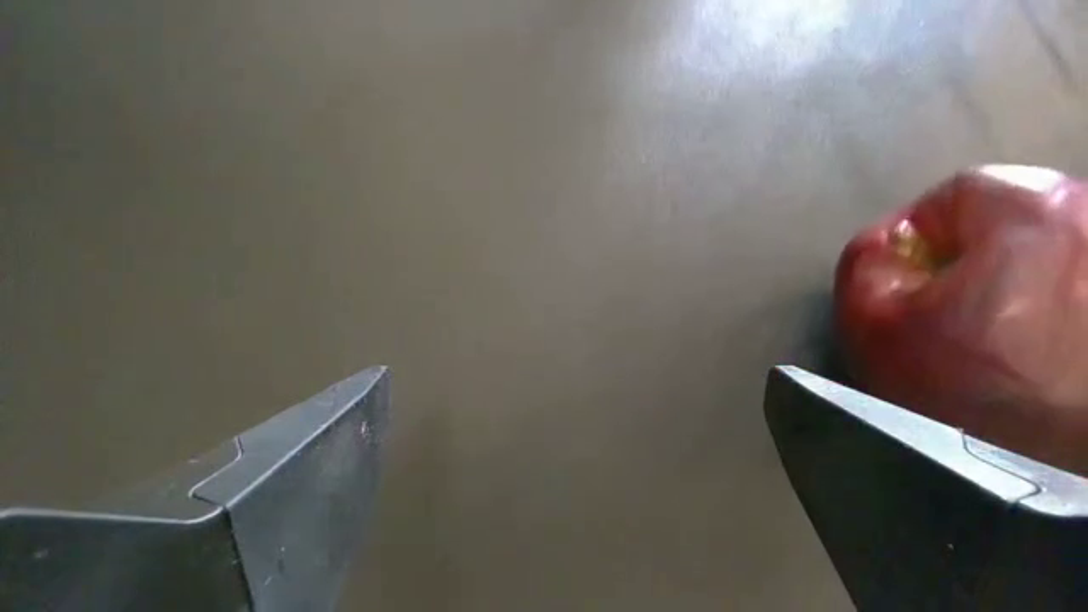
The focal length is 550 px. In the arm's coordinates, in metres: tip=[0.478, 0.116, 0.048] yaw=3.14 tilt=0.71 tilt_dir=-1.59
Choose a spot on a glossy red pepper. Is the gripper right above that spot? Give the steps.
Glossy red pepper: at (961, 277)
Going straight down, the gripper lands at: (578, 439)
Offset right in the picture ≈ 0.083 m
Offset up in the picture ≈ 0.028 m
Picture right, in the arm's axes = (cos(yaw), sin(yaw)) = (cos(3.14), sin(3.14)) = (-1.000, 0.002)
Picture up, in the arm's axes = (-sin(yaw), cos(yaw)) = (-0.002, -1.000)
Move = offset right * picture right + offset up * picture up = 0.083 * (-1.000, 0.002) + 0.028 * (-0.002, -1.000) = (-0.083, -0.028) m
Target = tip + move = (0.478, 0.116) + (-0.083, -0.028) = (0.395, 0.088) m
Length of the move = sqrt((-0.083)^2 + (-0.028)^2) = 0.088 m
Lined up (within 0.02 m)? 0.088 >= 0.02, so no
